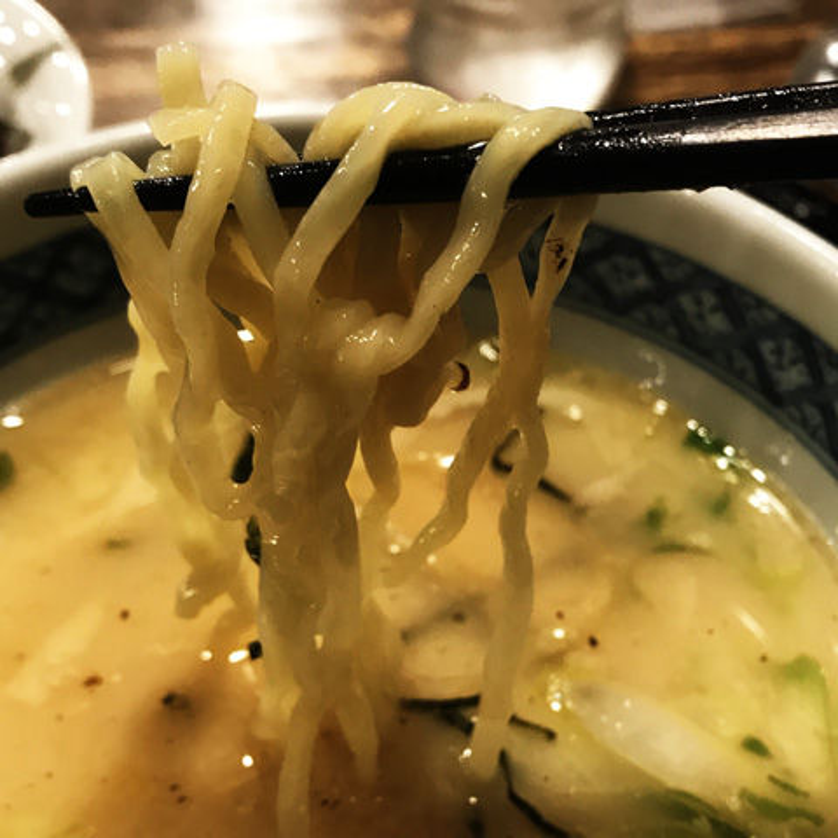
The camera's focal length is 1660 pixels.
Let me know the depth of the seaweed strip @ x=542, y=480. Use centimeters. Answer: around 30.7 centimeters
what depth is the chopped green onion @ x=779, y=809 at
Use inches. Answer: around 10.2 inches
